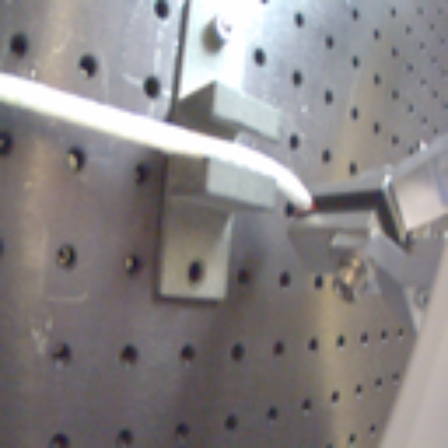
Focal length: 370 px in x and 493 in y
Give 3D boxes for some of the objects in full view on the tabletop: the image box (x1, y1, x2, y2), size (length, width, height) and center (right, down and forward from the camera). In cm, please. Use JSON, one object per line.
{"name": "gray metal bracket", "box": [158, 158, 276, 301], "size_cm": [3.6, 3.0, 2.8], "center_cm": [-0.4, 0.4, 12.8]}

